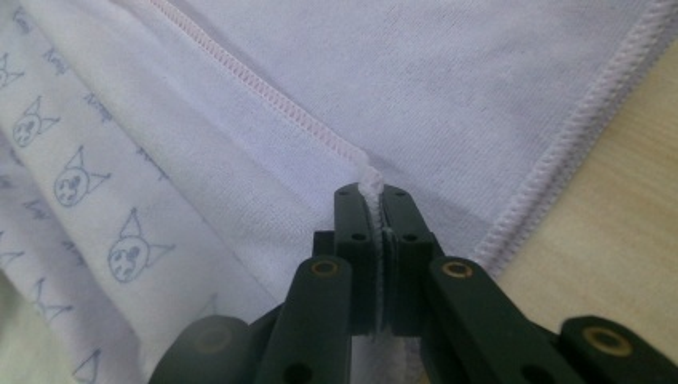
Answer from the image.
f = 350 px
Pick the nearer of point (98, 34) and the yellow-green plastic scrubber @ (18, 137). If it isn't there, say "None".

None

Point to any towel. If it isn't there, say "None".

(368, 183)

